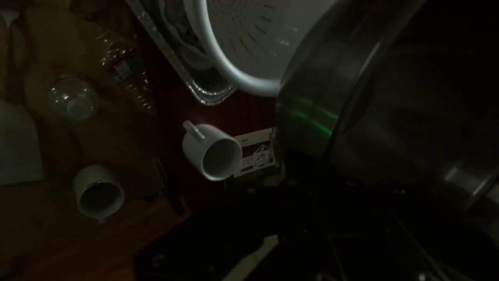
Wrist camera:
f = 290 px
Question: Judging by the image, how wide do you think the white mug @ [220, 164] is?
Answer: Roughly 8 centimetres

